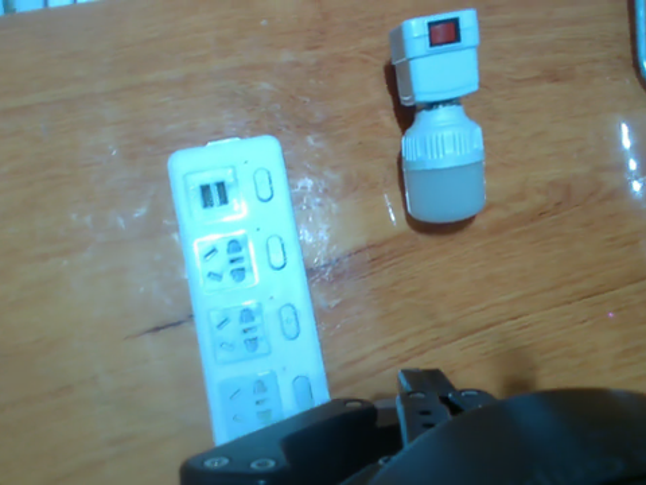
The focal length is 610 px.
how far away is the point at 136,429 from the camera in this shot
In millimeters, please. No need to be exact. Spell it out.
three hundred seventy-seven millimetres

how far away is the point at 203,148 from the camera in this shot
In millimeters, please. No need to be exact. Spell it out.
three hundred seventy-one millimetres

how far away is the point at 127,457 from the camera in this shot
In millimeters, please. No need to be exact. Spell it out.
three hundred seventy-five millimetres

